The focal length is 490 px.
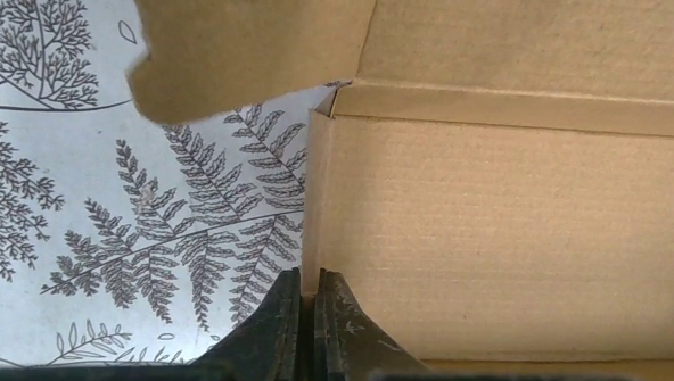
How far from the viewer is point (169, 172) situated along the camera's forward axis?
0.15 meters

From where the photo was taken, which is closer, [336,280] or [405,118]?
[336,280]

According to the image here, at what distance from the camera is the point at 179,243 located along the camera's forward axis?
0.16 meters

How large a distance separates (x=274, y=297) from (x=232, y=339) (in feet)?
0.08

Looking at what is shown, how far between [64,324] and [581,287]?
0.603 ft

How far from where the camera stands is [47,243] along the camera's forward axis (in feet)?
0.48

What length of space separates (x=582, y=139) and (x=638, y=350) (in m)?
0.09

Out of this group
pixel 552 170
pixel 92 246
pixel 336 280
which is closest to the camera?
pixel 336 280

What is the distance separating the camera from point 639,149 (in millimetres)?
177

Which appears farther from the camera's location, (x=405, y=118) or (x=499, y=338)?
(x=499, y=338)

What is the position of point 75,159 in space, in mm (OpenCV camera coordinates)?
(-79, -9, 145)

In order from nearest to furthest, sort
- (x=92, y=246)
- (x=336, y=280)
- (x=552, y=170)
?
(x=336, y=280)
(x=92, y=246)
(x=552, y=170)

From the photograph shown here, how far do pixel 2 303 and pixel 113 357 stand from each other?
38 mm

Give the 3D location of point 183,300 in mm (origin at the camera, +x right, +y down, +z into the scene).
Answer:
(-52, 37, 161)

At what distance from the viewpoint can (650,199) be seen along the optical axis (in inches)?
7.14

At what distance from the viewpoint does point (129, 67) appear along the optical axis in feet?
0.47

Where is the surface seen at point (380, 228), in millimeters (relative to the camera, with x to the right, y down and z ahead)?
(15, 13, 169)

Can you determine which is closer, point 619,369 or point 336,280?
point 336,280

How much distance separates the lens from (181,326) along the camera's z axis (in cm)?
16.3

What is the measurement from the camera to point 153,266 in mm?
157

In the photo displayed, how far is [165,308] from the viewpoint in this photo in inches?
6.31

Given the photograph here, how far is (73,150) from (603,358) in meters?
0.21

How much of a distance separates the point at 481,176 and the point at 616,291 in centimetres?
7.4
